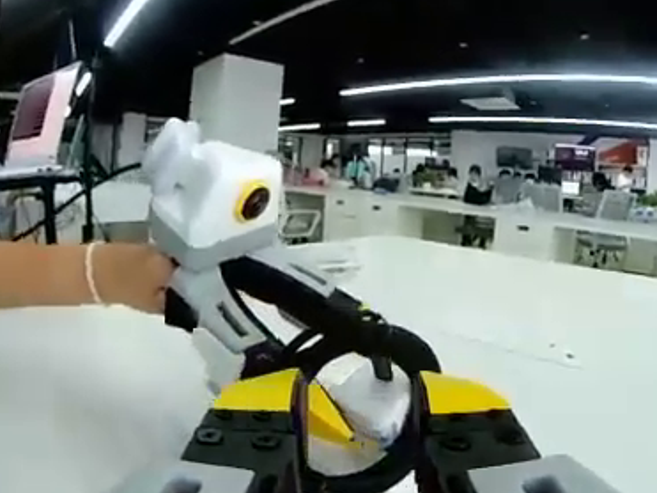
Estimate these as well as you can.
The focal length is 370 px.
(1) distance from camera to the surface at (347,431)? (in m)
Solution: 0.174m
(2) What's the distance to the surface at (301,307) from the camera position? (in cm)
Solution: 25.4cm
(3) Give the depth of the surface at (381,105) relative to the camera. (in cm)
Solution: 493.7cm
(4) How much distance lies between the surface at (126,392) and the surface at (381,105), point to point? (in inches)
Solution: 204.2in
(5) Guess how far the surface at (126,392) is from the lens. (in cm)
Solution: 28.4cm
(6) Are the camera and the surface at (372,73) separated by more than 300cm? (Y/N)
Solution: Y
